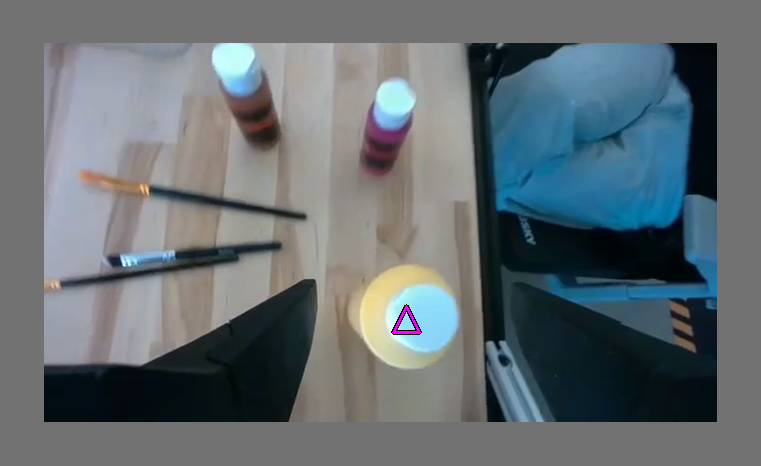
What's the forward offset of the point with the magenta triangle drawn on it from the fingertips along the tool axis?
15 mm.
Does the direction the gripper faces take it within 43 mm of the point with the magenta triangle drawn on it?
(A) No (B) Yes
B
